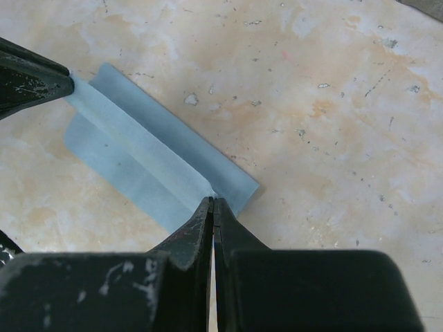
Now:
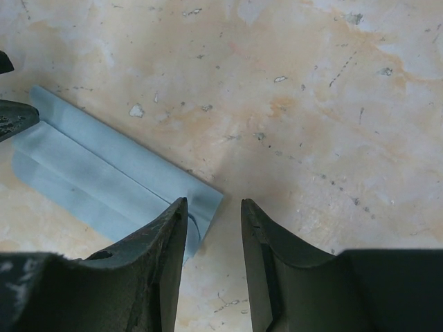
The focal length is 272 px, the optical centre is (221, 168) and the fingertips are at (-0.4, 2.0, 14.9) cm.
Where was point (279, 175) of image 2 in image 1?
[314, 168]
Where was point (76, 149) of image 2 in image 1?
[130, 128]
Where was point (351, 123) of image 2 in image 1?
[381, 129]
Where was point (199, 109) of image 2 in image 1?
[249, 104]
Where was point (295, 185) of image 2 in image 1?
[328, 179]
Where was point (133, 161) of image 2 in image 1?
[183, 143]
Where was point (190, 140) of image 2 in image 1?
[237, 129]
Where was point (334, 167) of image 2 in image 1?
[364, 166]
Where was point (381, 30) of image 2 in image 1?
[412, 55]
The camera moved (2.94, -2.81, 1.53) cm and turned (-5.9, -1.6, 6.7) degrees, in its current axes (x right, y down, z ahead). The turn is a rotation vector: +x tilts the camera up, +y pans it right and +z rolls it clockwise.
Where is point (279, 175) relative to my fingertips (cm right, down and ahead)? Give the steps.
In image 1: (314, 168)
Lens distortion: small
Corrected for the turn = (314, 168) rotated by (5.9, 1.6, -6.7) degrees = (321, 128)
Parallax in y = 128 − 175 = -47 px
Pixels from centre = 128 − 168 = -40 px
Depth = (focal length × move down − pixels from centre × move ahead) ÷ parallax = (272 × (-2.81) − (-40) × 1.53) ÷ (-47) = (-764.32 − (-61.2)) ÷ (-47) = -703.12 ÷ (-47) = 15.0 cm
Right of the camera = (x − centre x) × depth ÷ focal length = (279 − 221) × 15.0 ÷ 272 = 3.2 cm
Down from the camera = (y − centre y) × depth ÷ focal length = (175 − 168) × 15.0 ÷ 272 = 0.4 cm
From the fingertips = (right, down, depth) − fingertips = (3.2, 0.4, 15.0) − (-0.4, 2.0, 14.9) = (3.6, -1.6, 0.1) cm
Would the fingertips close on that exact spot? maybe
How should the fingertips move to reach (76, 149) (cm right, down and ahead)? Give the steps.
In image 1: (130, 128)
Lens distortion: small
Corrected for the turn = (130, 128) rotated by (5.9, 1.6, -6.7) degrees = (131, 110)
Parallax in x = 131 − 76 = 55 px
Pixels from centre = 131 − 221 = -90 px
Depth = (focal length × move right − pixels from centre × move ahead) ÷ parallax = (272 × 2.94 − (-90) × 1.53) ÷ 55 = (799.68 − (-137.7)) ÷ 55 = 937.38 ÷ 55 = 17.0 cm
Right of the camera = (x − centre x) × depth ÷ focal length = (76 − 221) × 17.0 ÷ 272 = -9.1 cm
Down from the camera = (y − centre y) × depth ÷ focal length = (149 − 168) × 17.0 ÷ 272 = -1.2 cm
From the fingertips = (right, down, depth) − fingertips = (-9.1, -1.2, 17.0) − (-0.4, 2.0, 14.9) = (-8.7, -3.2, 2.1) cm
Would the fingertips close on that exact spot? no
